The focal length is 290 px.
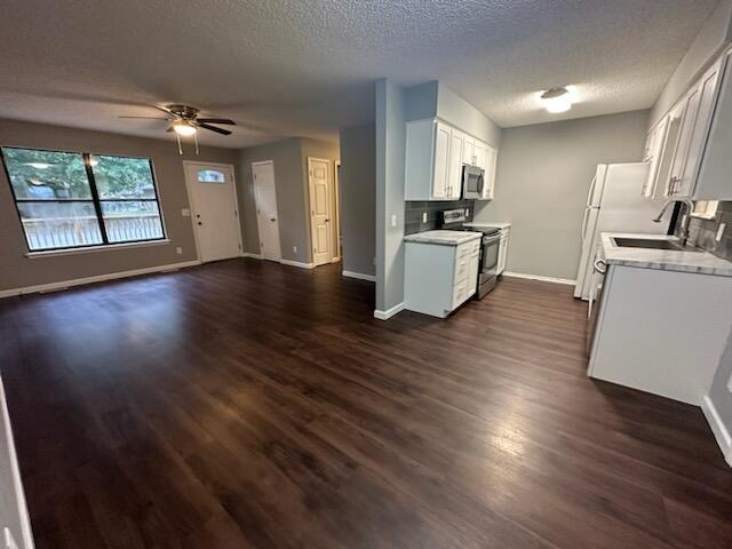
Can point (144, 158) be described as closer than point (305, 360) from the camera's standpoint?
No

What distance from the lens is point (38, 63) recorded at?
2461mm

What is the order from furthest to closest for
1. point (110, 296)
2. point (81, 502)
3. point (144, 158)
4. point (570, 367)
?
point (144, 158), point (110, 296), point (570, 367), point (81, 502)

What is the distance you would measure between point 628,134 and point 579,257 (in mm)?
1806

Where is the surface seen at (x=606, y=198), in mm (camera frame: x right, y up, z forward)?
(3082, 974, 3734)

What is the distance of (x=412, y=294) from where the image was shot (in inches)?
146

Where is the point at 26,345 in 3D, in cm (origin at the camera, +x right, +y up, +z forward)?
(-340, -72, 293)

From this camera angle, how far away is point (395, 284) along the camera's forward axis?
3570 millimetres

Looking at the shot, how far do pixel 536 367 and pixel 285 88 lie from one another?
371cm

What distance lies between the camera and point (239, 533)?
4.19 ft

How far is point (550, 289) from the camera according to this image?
4.52 metres

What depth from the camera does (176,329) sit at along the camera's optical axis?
3.26 metres

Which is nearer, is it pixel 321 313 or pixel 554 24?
pixel 554 24

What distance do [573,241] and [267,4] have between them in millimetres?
4999

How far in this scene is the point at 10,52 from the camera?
2.25m

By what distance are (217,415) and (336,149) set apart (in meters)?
5.82

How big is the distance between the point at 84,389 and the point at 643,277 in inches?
167

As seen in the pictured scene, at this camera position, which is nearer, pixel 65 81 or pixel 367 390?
pixel 367 390

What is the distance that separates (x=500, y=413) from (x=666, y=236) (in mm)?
3267

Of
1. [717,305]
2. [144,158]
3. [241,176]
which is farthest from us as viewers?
[241,176]

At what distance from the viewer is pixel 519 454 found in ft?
5.43

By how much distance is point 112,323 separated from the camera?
3.45m

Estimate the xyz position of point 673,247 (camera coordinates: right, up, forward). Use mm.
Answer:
(2953, 258, 2805)
